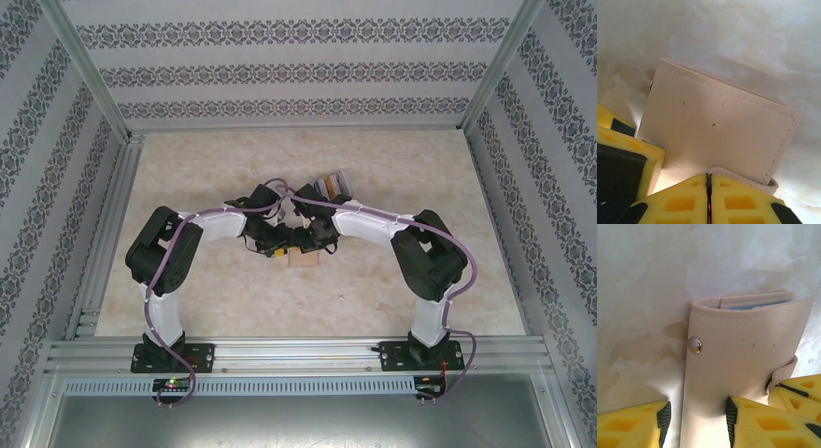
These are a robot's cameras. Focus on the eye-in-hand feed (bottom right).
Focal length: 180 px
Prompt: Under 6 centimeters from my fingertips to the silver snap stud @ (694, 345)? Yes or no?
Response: yes

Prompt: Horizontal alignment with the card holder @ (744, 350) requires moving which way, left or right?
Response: Right for the card holder @ (744, 350).

